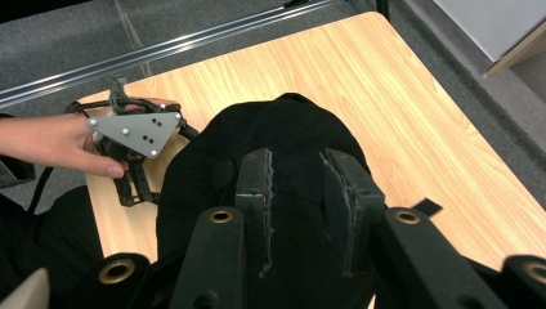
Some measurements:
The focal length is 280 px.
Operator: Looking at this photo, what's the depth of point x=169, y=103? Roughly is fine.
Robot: Point x=169, y=103 sits about 14 in away.
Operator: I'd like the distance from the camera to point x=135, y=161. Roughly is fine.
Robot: Point x=135, y=161 sits about 13 in away.
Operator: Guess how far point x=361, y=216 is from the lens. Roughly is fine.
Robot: Close to 3 in.
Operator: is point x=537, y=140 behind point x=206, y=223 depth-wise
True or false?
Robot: True
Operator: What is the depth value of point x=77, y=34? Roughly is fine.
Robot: Roughly 50 in from the viewpoint.
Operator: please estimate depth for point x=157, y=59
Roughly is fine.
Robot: Looks like 50 in.
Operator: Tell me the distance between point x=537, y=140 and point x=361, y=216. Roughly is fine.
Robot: They're about 62 in apart.
